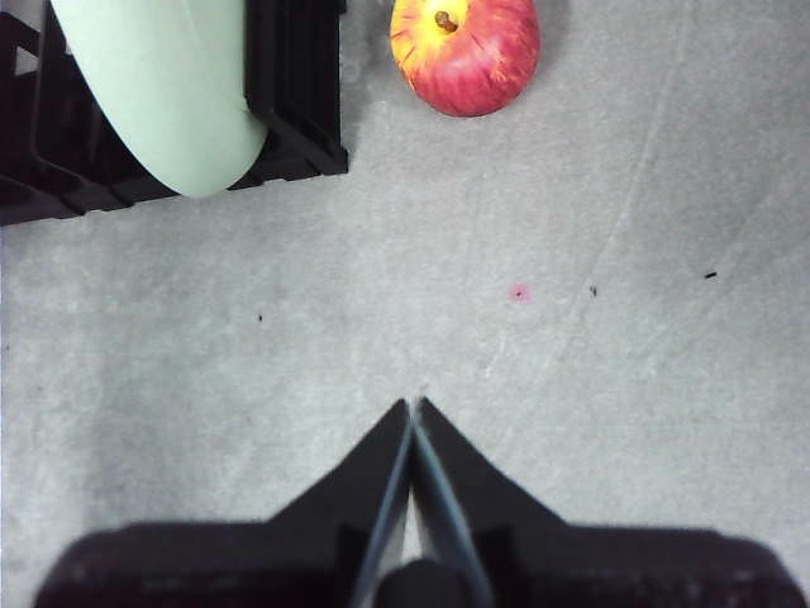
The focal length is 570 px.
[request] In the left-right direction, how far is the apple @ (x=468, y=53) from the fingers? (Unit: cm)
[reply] 2.5 cm right
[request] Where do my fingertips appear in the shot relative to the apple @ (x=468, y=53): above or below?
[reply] below
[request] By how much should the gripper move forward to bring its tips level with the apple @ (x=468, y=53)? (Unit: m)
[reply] 0.172 m
